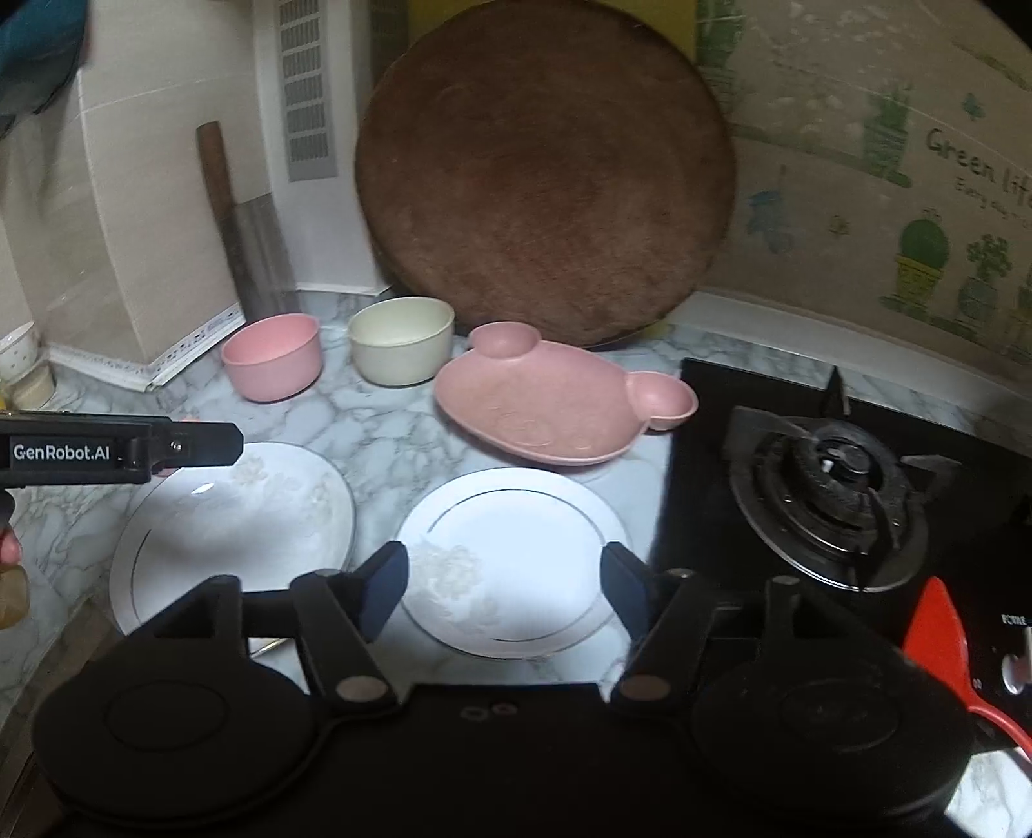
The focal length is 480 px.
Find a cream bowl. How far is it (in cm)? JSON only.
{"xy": [399, 347], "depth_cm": 44.2}
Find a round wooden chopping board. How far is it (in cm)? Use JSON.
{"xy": [545, 180], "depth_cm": 41.0}
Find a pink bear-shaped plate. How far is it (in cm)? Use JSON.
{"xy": [555, 406], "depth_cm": 45.5}
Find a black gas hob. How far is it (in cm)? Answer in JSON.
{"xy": [832, 490], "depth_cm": 30.1}
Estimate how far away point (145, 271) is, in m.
0.37
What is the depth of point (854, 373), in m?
0.51
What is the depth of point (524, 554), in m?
0.33
